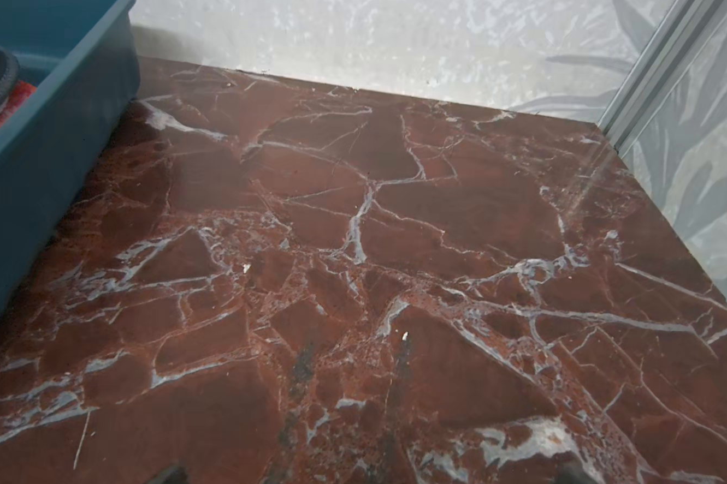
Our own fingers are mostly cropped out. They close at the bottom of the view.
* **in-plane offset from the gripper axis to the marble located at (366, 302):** left: 2 millimeters, down: 26 millimeters
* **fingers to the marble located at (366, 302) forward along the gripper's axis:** 127 millimeters
